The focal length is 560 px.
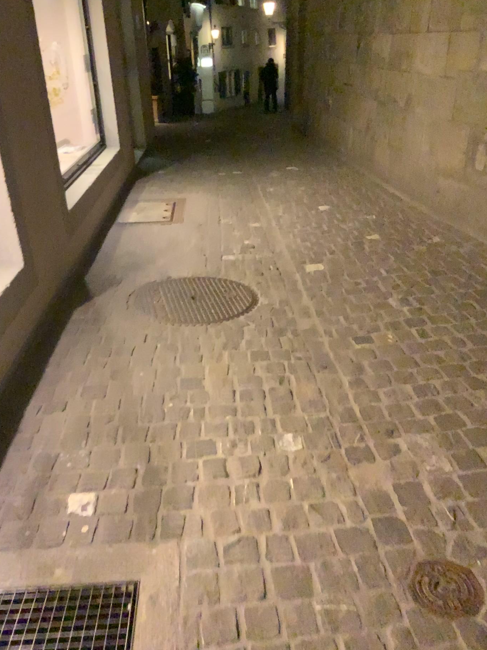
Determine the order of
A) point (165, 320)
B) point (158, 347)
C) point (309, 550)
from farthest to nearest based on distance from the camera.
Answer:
point (165, 320)
point (158, 347)
point (309, 550)

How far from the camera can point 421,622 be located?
1.42 metres

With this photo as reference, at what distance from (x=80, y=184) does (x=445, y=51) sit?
2.83 meters

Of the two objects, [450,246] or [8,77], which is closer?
[8,77]

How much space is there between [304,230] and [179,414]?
248 centimetres

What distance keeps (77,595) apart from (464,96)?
3.77 meters

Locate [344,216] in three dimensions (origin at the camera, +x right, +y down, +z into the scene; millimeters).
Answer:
(825, -886, 4609)

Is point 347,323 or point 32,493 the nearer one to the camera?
point 32,493

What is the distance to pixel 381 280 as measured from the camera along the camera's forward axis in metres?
3.37

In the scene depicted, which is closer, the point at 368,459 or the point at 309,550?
the point at 309,550

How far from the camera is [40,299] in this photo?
2831 mm

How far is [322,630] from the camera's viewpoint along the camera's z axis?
4.65 feet

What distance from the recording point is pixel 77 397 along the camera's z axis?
2.37 m

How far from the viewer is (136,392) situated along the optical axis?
2395 mm

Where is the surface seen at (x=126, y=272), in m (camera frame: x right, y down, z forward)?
(-0.76, -0.34, 3.64)

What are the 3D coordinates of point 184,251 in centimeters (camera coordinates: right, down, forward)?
(-42, -52, 401)

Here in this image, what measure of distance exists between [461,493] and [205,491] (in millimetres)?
819

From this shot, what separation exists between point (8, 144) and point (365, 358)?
191 cm

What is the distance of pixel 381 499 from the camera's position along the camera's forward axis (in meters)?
1.80

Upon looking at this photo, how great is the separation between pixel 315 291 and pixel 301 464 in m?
1.51

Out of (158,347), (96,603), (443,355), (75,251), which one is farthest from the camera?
(75,251)

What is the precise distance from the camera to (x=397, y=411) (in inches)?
87.1

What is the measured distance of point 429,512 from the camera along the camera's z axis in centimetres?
174
